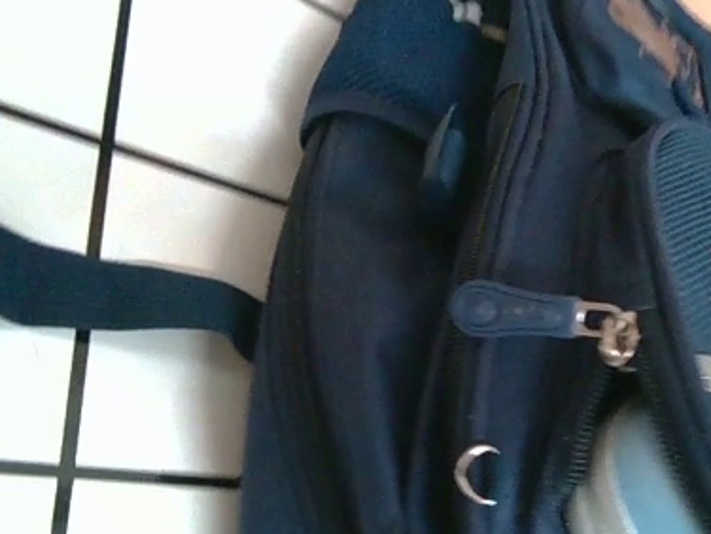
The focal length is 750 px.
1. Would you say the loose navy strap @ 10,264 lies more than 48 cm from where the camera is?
nope
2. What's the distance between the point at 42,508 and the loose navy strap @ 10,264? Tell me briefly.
Close to 6.4 cm.
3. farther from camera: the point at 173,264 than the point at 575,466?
yep
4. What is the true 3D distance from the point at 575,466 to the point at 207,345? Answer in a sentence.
It comes to 11.8 cm.
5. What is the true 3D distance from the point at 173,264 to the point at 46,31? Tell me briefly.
Just about 8.1 cm.
